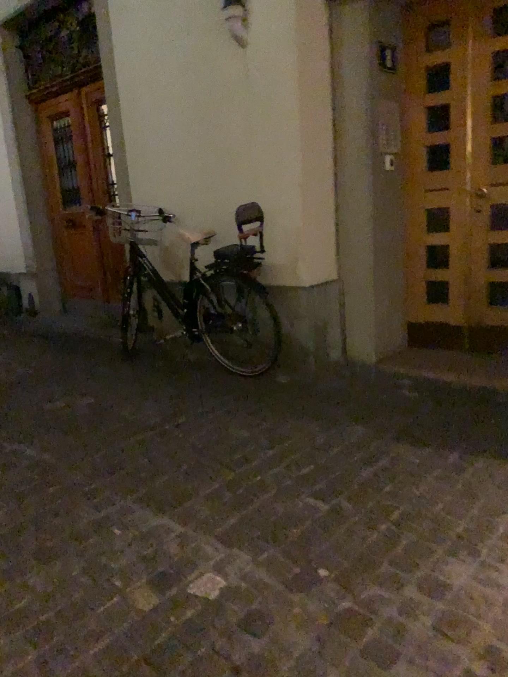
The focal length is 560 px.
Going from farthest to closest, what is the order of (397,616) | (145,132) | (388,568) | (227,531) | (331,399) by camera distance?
(145,132)
(331,399)
(227,531)
(388,568)
(397,616)

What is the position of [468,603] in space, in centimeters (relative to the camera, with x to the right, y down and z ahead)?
(63, 79, 162)

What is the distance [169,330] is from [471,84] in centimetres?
270

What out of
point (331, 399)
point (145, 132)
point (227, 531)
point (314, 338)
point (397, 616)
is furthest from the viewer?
point (145, 132)

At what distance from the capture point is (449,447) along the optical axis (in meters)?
2.53

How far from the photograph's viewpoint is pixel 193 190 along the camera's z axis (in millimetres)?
3850

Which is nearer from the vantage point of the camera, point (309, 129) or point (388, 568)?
point (388, 568)

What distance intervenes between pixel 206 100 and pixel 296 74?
0.73 meters

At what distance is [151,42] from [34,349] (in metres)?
2.51

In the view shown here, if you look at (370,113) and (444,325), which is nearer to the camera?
(370,113)

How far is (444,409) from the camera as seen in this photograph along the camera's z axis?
2.91m

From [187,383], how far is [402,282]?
1.56m

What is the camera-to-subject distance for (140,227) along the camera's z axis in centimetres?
413

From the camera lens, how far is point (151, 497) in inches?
89.3

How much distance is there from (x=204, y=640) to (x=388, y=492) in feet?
3.18

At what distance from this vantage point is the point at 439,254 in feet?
11.7

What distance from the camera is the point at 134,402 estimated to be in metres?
3.30

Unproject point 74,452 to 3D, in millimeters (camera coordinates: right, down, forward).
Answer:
(-865, 586, 2707)

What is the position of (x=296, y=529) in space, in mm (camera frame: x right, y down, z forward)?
(156, 710, 2006)

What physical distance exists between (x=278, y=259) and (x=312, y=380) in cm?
78

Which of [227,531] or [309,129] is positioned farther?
[309,129]

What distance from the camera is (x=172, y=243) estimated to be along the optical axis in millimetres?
3742

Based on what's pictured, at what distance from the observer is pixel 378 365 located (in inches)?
139
